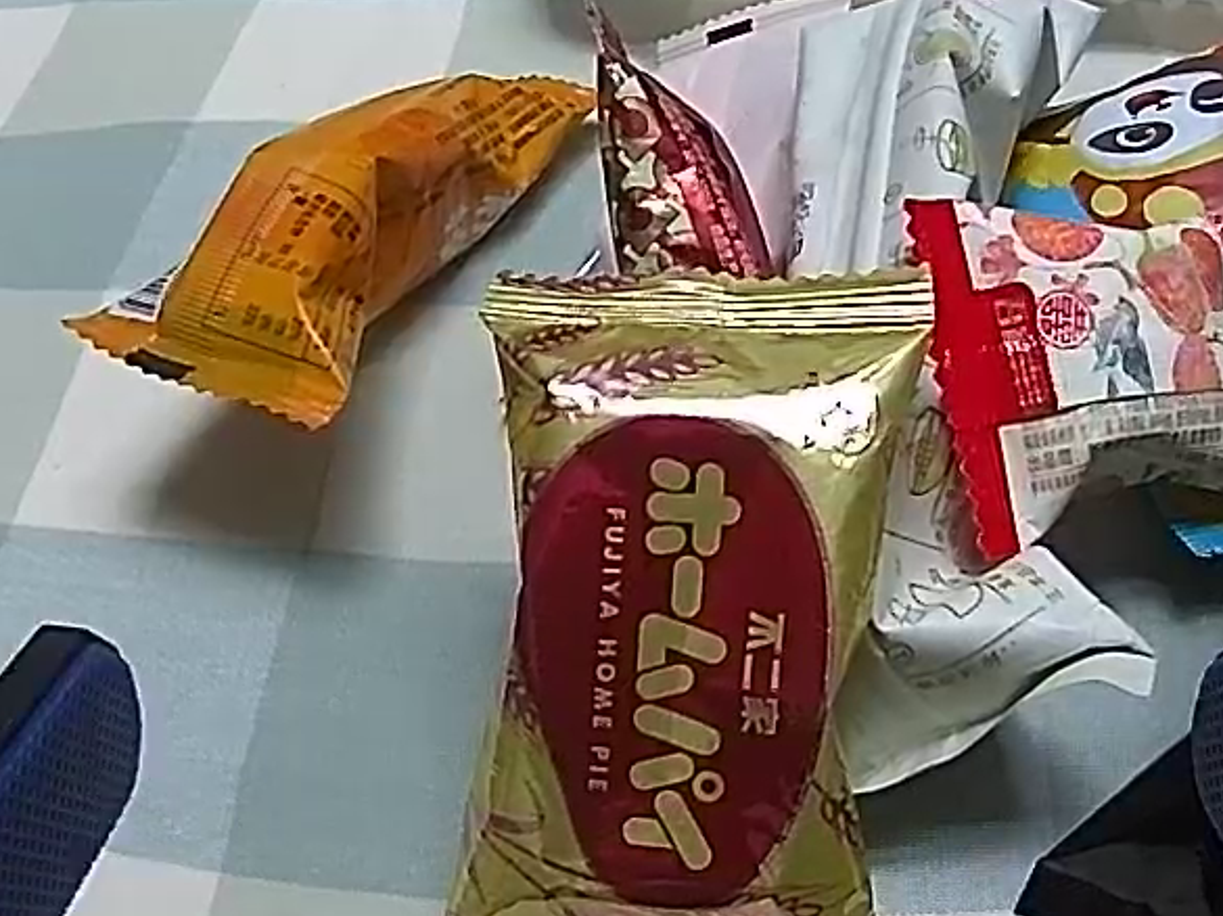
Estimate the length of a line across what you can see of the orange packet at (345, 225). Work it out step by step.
Actual size ≈ 3.5 cm
Edge pixels: (268, 141), (412, 298)
Size in pixels = √((412 − 268)² + (298 − 141)²) = 213 px
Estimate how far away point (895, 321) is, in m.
0.145
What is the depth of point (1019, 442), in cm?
15.6
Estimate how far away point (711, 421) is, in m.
0.133
